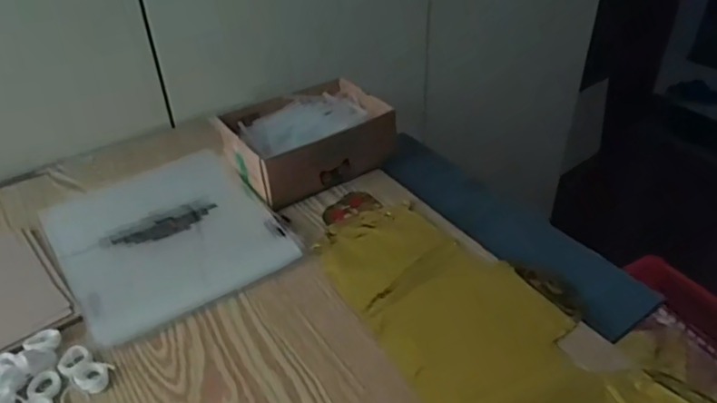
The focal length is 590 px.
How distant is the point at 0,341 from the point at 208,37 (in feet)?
2.15

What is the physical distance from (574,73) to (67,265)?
117.0 centimetres

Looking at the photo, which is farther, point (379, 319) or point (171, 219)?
point (171, 219)

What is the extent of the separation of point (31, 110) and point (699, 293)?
0.98m

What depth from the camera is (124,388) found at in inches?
19.26

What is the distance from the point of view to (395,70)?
106.1 cm

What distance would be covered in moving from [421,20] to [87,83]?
0.56 meters

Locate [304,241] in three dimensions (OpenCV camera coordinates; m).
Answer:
(-0.058, 0.043, 0.630)

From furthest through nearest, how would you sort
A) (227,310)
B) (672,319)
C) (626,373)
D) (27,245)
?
(672,319) → (27,245) → (227,310) → (626,373)

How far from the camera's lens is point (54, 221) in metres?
0.64

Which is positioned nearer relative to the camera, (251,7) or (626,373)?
(626,373)

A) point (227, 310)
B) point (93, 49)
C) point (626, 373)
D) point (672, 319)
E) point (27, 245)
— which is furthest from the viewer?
point (672, 319)

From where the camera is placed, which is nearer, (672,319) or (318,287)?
(318,287)

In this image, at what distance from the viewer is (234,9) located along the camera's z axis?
3.345 feet

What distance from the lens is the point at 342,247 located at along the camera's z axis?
2.028 feet

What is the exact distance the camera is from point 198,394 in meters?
0.48

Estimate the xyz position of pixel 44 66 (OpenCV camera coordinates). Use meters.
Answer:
(-0.368, -0.158, 0.685)

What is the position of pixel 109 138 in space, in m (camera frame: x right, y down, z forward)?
(-0.313, -0.079, 0.737)

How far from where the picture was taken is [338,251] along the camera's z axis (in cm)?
61.4

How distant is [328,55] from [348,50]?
1.54 inches

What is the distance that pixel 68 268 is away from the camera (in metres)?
0.59

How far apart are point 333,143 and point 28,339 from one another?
36.5cm

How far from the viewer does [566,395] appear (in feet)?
1.52
